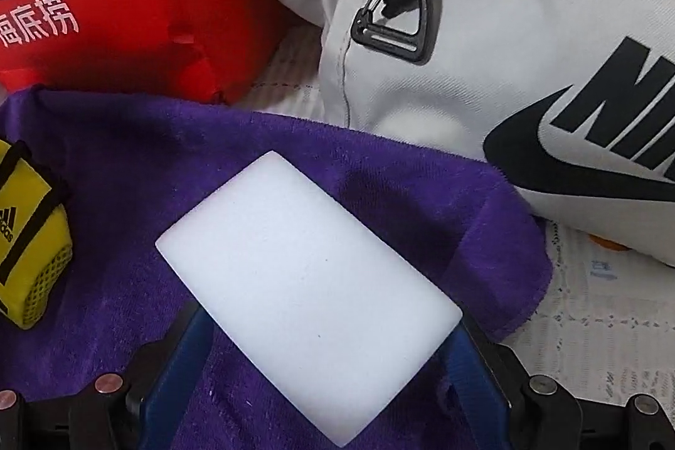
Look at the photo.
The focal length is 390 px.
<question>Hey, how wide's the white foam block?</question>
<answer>4.9 centimeters.</answer>
